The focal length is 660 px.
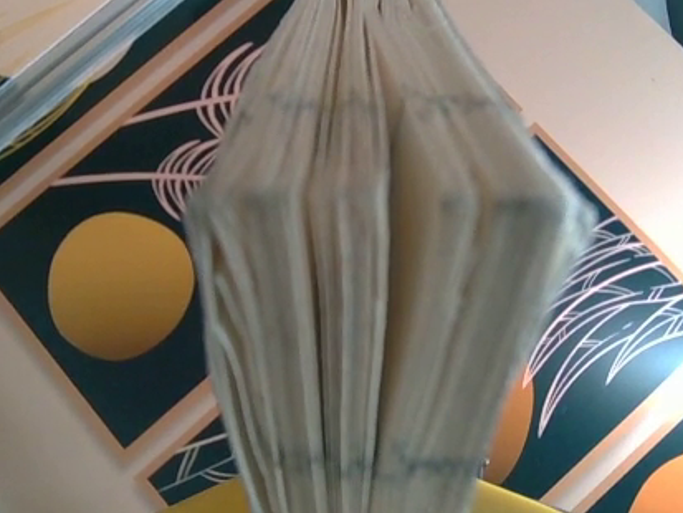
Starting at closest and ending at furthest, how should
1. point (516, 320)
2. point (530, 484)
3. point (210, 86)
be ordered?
point (516, 320)
point (530, 484)
point (210, 86)

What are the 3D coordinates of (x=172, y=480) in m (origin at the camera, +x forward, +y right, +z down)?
(0.747, -0.193, 0.256)

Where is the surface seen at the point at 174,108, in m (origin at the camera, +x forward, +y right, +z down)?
(0.812, -0.208, -0.184)

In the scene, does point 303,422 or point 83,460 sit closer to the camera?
point 303,422

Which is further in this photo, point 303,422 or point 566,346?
point 566,346

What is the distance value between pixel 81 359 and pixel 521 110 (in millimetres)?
606

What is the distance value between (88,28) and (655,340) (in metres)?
0.770

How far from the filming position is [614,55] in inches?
31.48

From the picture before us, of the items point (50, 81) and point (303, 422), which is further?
point (50, 81)

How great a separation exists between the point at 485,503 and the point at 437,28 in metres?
0.053

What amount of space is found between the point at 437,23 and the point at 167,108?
0.793 m

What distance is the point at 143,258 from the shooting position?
78.8 centimetres

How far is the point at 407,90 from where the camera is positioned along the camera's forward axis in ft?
0.199

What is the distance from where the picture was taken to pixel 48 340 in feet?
2.551

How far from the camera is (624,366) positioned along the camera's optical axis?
74.4 centimetres

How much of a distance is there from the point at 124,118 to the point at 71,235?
15.9cm

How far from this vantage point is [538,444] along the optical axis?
73.7 cm

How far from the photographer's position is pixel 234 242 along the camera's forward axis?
52mm

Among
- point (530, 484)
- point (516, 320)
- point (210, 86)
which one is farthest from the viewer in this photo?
point (210, 86)

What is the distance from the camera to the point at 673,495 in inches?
28.39

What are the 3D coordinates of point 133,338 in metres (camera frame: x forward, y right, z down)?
(0.774, -0.247, 0.097)

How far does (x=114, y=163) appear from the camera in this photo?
80.6 centimetres

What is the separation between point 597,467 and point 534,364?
13.1 centimetres
